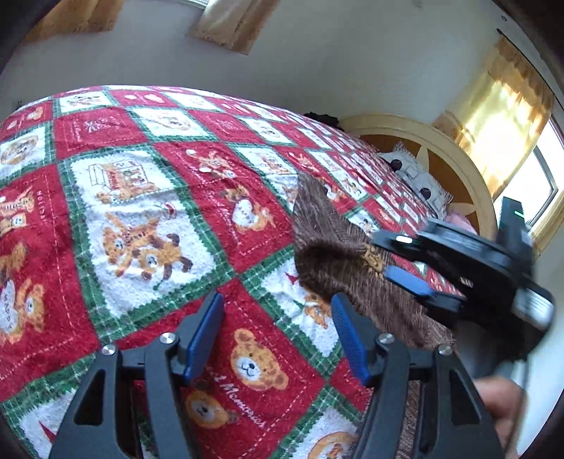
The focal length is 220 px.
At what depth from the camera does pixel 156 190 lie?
13.6 cm

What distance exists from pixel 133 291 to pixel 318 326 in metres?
0.120

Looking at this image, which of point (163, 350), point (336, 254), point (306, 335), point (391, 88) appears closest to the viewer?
point (163, 350)

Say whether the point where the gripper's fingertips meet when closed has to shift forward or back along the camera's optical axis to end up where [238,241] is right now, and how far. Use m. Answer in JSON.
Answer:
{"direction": "forward", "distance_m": 0.022}

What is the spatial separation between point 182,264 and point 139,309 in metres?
0.038

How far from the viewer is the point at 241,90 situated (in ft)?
3.833

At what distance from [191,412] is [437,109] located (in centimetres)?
198.6

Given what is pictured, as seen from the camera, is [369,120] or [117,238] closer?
[117,238]

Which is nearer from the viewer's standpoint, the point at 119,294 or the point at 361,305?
the point at 119,294

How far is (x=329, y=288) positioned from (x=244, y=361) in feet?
0.299

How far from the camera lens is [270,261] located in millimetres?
157

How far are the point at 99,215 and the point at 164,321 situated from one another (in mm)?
77

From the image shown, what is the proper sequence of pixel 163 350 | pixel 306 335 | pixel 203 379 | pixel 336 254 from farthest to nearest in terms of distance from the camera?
pixel 336 254
pixel 306 335
pixel 203 379
pixel 163 350

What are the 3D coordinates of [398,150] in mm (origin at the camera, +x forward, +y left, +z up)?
(1272, -883, 642)

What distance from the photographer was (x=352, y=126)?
1.501 metres

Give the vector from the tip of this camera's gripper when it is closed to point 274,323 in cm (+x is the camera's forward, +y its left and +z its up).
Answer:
(-0.5, 0.1, -1.6)

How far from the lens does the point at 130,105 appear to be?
0.185 m

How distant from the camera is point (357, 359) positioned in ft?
0.242

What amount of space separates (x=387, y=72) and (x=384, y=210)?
1686mm

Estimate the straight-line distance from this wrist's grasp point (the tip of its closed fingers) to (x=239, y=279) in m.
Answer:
0.025

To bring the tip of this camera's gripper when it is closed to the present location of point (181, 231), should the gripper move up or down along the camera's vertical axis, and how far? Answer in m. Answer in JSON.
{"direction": "up", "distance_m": 0.040}

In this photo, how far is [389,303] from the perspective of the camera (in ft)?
0.658

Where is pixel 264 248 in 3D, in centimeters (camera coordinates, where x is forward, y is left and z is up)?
(16.2, 0.8, -0.6)

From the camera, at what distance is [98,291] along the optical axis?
7.9 cm

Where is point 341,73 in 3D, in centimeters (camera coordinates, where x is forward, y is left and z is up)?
(139.4, -57.3, 144.2)

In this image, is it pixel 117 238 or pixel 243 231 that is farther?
pixel 243 231

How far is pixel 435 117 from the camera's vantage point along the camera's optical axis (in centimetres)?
112.4
